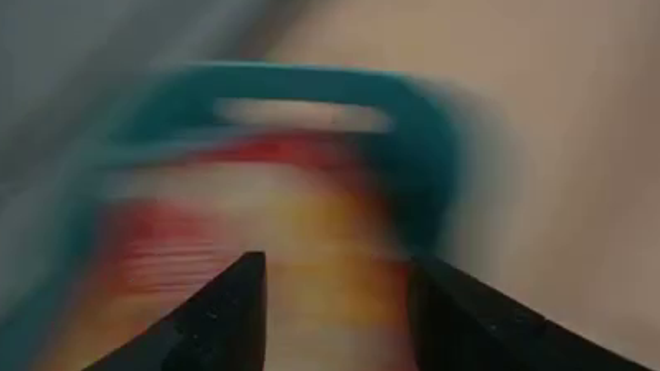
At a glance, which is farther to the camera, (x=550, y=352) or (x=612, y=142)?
(x=612, y=142)

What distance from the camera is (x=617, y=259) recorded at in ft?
1.005

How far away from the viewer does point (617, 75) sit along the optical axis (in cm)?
37.1

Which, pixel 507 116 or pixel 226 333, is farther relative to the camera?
pixel 507 116

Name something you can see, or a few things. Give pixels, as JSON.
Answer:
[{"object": "bags", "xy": [325, 216]}]

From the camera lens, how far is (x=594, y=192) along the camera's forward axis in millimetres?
330

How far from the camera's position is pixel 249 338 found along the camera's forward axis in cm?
8.4

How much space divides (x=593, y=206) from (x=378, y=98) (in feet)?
0.506

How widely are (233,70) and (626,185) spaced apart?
0.789 feet

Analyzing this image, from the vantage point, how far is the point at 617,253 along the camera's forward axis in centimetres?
30.8

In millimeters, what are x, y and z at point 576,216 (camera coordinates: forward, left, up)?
(323, -144, -19)

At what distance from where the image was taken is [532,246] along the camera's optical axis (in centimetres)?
31.7

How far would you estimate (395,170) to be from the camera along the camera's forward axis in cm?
28.7

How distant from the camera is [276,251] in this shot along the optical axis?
22.1 cm

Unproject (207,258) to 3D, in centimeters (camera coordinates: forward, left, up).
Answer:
(22.0, 5.1, -3.0)

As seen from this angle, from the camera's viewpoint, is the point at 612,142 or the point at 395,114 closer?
the point at 395,114

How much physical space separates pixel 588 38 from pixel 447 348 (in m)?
0.370

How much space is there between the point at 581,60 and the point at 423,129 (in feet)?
0.588
